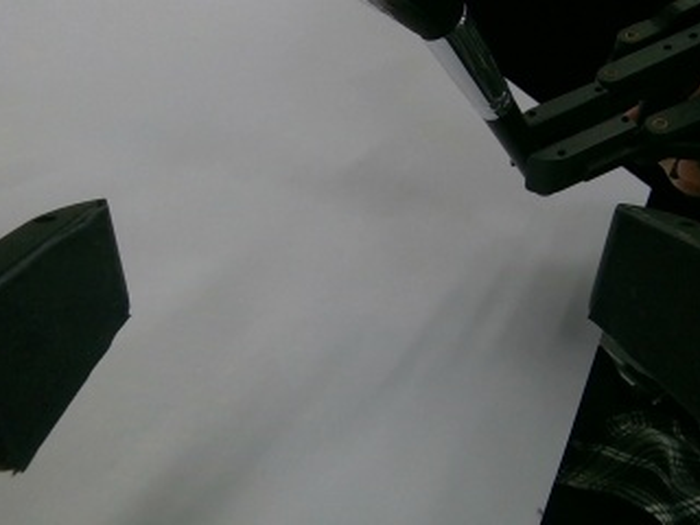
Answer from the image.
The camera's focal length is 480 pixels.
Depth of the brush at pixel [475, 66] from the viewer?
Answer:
14.5 centimetres
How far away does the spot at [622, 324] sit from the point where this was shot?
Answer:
8.4 centimetres
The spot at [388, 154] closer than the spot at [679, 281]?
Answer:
no
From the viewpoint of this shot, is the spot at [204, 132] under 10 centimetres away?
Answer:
no
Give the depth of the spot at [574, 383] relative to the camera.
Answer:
28.1 centimetres
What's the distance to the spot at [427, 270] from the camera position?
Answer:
28.4 centimetres
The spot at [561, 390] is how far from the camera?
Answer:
27.2 centimetres
